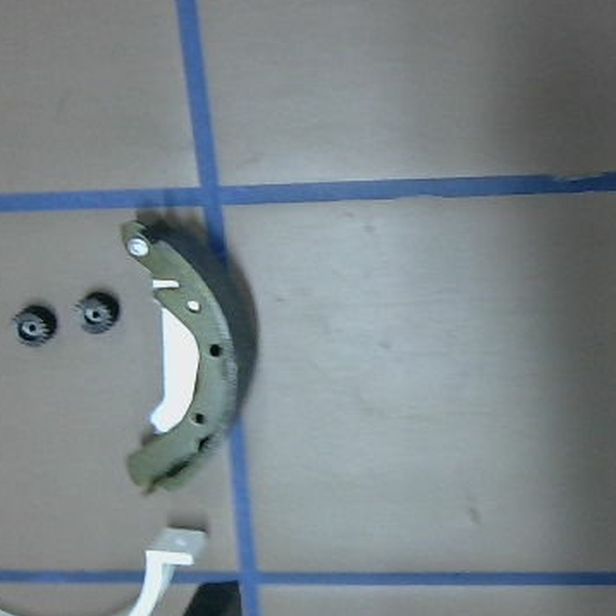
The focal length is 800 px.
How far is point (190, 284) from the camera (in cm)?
43.6
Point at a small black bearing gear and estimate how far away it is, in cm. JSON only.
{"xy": [98, 312], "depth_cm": 46.8}
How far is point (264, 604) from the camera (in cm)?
53.5
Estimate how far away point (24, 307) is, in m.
0.479
